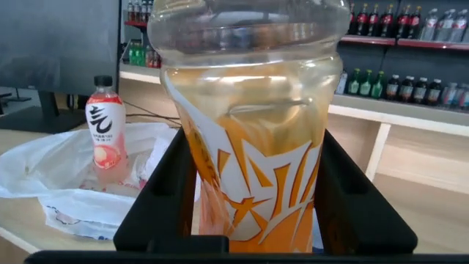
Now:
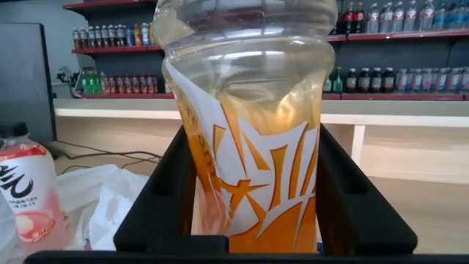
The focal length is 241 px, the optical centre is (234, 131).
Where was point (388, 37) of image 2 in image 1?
[443, 46]
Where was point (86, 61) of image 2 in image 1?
[134, 33]
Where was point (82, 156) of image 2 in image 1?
[135, 115]
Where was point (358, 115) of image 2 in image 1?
[386, 114]
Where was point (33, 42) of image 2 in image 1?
[112, 12]
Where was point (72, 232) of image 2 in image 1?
[129, 169]
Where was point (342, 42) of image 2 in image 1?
[390, 47]
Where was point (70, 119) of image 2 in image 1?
[128, 82]
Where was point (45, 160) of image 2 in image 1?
[121, 109]
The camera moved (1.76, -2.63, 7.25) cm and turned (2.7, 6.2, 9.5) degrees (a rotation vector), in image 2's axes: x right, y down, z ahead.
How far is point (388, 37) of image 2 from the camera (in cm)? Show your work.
Same point in image 1: (443, 46)
Lens distortion: small
Without the rotation = (443, 46) rotated by (-2.7, -6.2, -9.5) degrees = (384, 37)
Shift in x = 384 - 388 = -4 px, too small to triangulate
Depth ~ 162.4 cm
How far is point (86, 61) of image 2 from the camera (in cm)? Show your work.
Same point in image 1: (134, 33)
Lens distortion: small
Without the rotation = (134, 33) rotated by (-2.7, -6.2, -9.5) degrees = (89, 61)
Shift in x = 89 - 86 = 3 px, too small to triangulate
Depth ~ 222.1 cm
